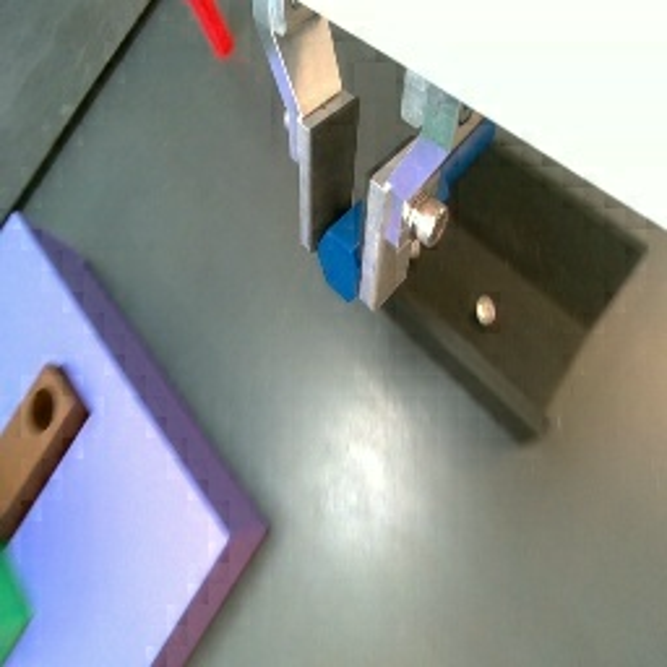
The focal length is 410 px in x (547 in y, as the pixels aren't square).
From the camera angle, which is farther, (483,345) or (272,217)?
(272,217)

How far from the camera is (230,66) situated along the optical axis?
32.3cm

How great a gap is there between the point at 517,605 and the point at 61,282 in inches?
11.66

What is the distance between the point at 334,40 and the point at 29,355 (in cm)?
26.2

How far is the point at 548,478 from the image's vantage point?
0.696ft

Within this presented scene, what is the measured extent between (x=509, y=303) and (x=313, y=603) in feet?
0.551

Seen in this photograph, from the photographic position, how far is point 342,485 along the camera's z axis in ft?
0.784

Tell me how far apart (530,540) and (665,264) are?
13.3 cm

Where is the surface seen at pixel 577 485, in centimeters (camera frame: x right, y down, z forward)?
(12.9, 5.8, 20.8)

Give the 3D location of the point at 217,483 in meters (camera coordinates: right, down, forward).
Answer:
(-0.060, 0.062, 0.227)

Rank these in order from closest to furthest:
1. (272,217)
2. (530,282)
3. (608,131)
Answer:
(608,131) < (530,282) < (272,217)

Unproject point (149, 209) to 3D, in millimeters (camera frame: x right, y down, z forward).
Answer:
(-137, -74, 317)

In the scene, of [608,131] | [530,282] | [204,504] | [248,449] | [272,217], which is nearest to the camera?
[608,131]

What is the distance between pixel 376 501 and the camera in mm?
232

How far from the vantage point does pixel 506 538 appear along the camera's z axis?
0.695 ft

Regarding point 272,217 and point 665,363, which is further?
point 272,217

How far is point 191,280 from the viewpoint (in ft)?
0.964

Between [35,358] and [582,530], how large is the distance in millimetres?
316

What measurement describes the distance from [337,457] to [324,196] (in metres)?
0.134

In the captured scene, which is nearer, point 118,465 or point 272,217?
point 118,465

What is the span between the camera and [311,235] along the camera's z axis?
5.93 inches

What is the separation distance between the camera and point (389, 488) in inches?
9.12

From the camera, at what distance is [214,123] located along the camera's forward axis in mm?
316
